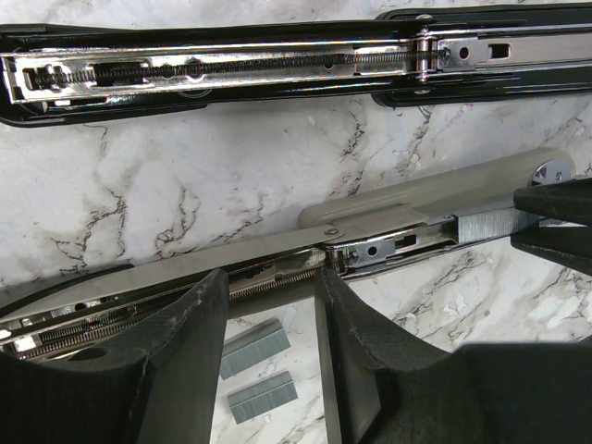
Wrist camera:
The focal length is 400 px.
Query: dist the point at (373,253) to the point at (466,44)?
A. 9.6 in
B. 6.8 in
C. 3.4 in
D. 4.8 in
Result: C
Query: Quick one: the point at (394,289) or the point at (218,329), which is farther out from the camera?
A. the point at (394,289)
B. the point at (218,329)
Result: A
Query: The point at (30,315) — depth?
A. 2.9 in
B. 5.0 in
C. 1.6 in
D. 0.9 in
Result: B
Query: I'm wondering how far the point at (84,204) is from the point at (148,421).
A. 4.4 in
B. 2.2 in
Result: A
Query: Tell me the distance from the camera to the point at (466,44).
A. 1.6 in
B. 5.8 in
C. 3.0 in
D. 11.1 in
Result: B
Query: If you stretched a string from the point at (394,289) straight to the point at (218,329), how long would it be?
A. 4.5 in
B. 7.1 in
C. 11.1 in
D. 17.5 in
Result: A
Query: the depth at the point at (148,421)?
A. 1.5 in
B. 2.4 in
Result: B
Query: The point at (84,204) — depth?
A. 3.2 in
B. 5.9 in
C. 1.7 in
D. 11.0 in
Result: B
